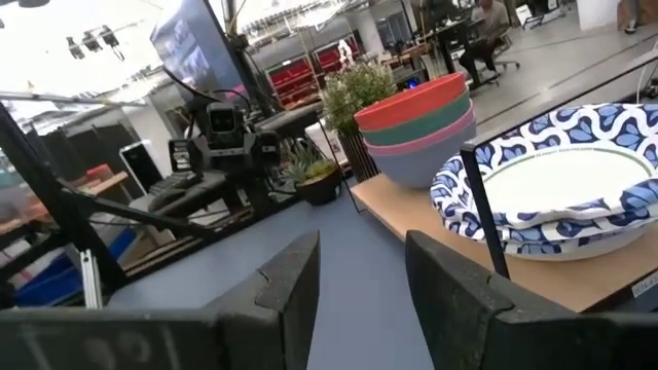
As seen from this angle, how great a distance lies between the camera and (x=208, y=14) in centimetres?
110.3

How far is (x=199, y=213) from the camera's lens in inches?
44.51

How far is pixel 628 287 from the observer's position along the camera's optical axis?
8.58 inches

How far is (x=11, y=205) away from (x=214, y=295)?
65.50 inches

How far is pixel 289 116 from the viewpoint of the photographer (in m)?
1.397

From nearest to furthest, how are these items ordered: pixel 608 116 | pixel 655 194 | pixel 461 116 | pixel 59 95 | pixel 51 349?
pixel 51 349, pixel 655 194, pixel 608 116, pixel 461 116, pixel 59 95

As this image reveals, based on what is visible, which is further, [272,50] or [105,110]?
[272,50]

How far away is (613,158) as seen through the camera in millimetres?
278

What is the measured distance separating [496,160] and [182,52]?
4.433 ft

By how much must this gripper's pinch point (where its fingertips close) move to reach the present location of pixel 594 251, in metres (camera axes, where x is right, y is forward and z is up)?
(0.180, 0.127, -0.028)

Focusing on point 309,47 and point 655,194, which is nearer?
point 655,194

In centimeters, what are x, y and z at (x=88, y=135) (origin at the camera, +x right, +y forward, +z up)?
(-244.6, 334.1, 52.3)

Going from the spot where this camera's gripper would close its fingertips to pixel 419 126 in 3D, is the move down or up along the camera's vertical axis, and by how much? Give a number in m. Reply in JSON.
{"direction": "up", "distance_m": 0.092}

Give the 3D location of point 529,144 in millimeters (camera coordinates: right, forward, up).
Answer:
(211, 348, 45)

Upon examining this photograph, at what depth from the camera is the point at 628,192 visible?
0.206m

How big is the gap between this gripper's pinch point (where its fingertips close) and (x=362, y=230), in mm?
402

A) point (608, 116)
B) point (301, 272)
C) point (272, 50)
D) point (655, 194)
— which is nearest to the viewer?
point (301, 272)

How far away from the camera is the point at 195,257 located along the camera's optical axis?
29.29 inches

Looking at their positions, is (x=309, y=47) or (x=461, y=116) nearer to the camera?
(x=461, y=116)

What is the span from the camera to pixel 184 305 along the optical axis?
1.786ft

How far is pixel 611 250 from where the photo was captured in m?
0.239

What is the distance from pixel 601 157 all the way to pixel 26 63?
14.484ft

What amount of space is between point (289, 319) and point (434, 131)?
38.3 cm

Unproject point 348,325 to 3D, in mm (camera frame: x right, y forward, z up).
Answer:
(18, 333, -139)

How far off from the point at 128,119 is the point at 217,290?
3.758 metres

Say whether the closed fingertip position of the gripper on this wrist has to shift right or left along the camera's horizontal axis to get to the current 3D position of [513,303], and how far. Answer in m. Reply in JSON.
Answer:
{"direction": "right", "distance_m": 0.023}

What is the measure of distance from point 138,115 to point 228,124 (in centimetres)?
362.8
